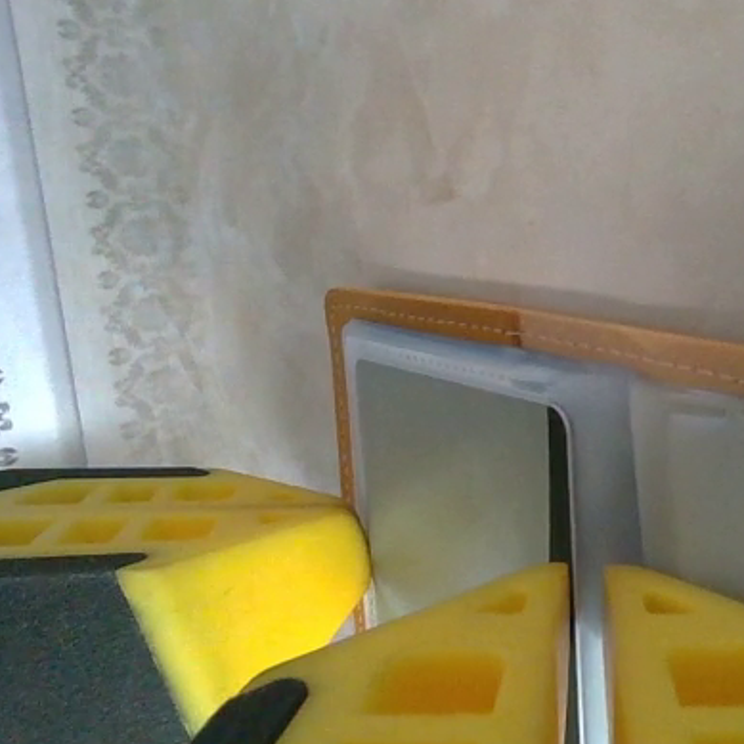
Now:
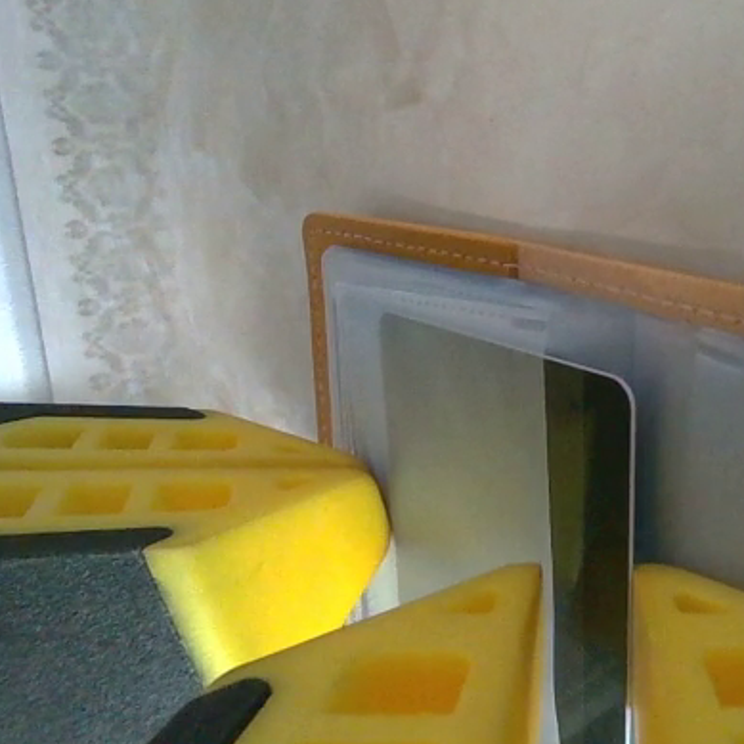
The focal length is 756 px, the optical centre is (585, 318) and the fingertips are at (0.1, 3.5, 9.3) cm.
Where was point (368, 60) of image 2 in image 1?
[401, 153]
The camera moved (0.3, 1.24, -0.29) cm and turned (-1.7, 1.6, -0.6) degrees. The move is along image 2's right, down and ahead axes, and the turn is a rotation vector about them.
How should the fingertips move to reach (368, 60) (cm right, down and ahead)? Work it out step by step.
Same point in image 1: (401, 153)
Lens distortion: small
With the camera's turn undone = (401, 153) rotated by (1.7, -1.6, 0.6) degrees = (379, 126)
Disparity in y = 126 − 60 = 66 px
Pixels from centre = 126 − 318 = -192 px
Depth = (focal length × move down − pixels from centre × move ahead) ÷ disparity = (756 × 1.24 − (-192) × (-0.29)) ÷ 66 = (937.44 − 55.68) ÷ 66 = 881.76 ÷ 66 = 13.4 cm
Right of the camera = (x − centre x) × depth ÷ focal length = (368 − 585) × 13.4 ÷ 756 = -3.8 cm
Down from the camera = (y − centre y) × depth ÷ focal length = (60 − 318) × 13.4 ÷ 756 = -4.6 cm
Offset = (right, down, depth) − fingertips = (-3.8, -4.6, 13.4) − (0.1, 3.5, 9.3) = (-3.9, -8.1, 4.1) cm
Between the fingers? no
